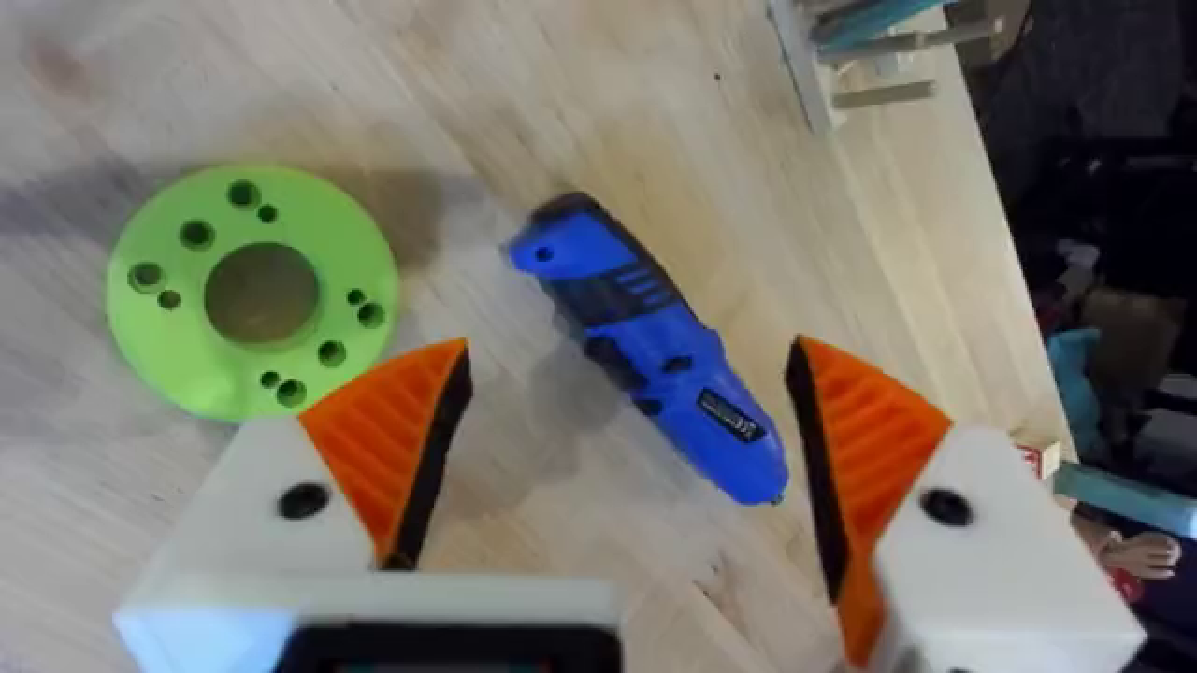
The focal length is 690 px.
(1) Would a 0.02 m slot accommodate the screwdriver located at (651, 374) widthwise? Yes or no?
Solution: no
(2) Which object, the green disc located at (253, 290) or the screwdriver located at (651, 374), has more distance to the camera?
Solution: the screwdriver
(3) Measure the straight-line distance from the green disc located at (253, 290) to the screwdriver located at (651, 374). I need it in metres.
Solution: 0.164 m
